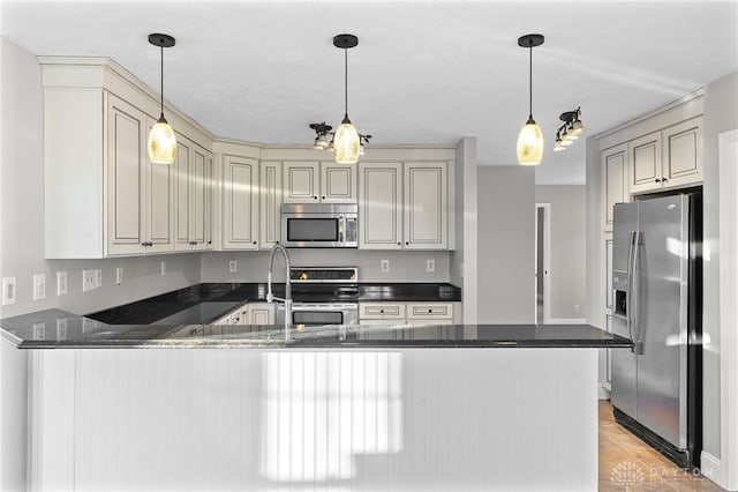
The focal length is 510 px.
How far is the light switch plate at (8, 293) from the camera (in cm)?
227.5
